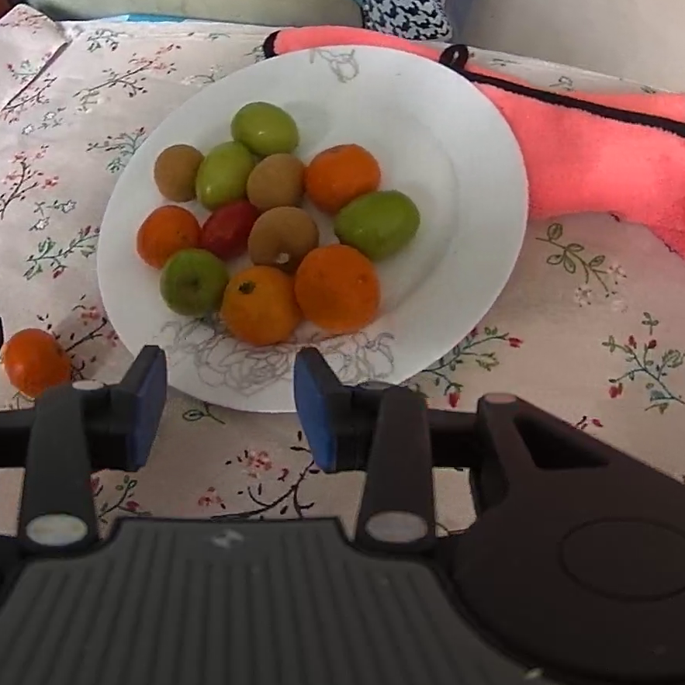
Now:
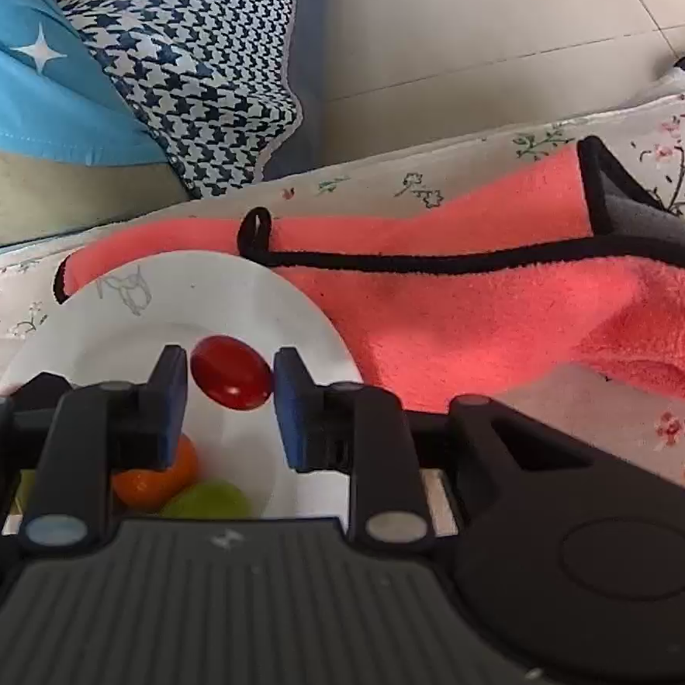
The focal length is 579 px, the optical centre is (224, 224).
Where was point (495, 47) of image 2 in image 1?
[613, 66]
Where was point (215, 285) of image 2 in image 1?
[419, 78]
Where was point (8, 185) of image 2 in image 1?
out of view
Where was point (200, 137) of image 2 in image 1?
[382, 5]
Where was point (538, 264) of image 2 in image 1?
[660, 130]
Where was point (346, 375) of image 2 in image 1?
[513, 156]
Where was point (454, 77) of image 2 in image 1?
hidden
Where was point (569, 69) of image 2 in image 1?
hidden
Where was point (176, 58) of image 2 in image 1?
out of view
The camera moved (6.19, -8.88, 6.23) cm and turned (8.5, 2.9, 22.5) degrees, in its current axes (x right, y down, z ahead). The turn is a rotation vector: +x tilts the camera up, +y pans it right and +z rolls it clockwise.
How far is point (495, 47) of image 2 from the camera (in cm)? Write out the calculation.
In image 1: (613, 66)
Lens distortion: too large to triangulate
Depth: about 74.2 cm
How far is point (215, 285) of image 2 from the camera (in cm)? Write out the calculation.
In image 1: (419, 78)
Lens distortion: too large to triangulate
Depth: about 23.4 cm
